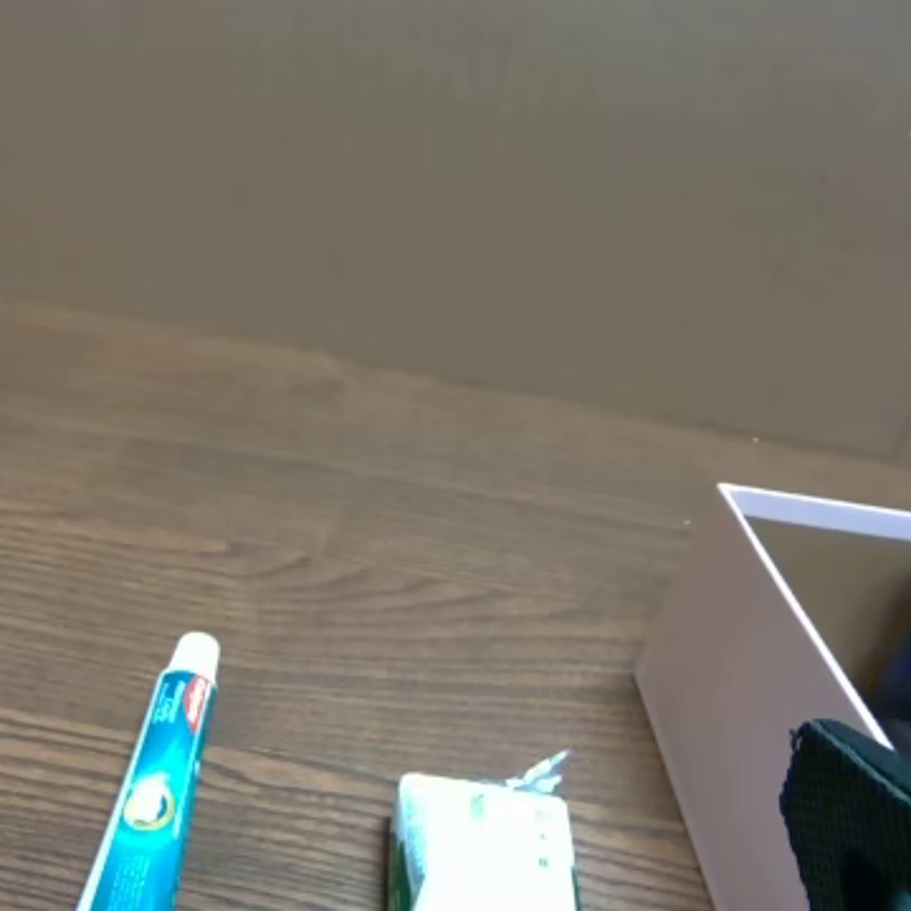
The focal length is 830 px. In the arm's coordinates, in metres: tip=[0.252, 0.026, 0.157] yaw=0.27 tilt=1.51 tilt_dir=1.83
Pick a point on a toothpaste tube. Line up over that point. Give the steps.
Toothpaste tube: at (170, 773)
Where the gripper would land: below the picture
Offset right in the picture ~ -0.042 m
Offset up in the picture ~ 0.112 m
Picture right, in the arm's axes = (cos(yaw), sin(yaw)) = (cos(0.27), sin(0.27)) = (0.964, 0.267)
Picture up, in the arm's axes = (-sin(yaw), cos(yaw)) = (-0.267, 0.964)
Move = offset right * picture right + offset up * picture up = -0.042 * (0.964, 0.267) + 0.112 * (-0.267, 0.964) = (-0.070, 0.097) m
Goal = tip + move = (0.252, 0.026) + (-0.070, 0.097) = (0.182, 0.123) m
Length of the move = sqrt((-0.070)**2 + 0.097**2) = 0.120 m
Lined up to begin with (within 0.02 m)? 0.120 >= 0.02, so no
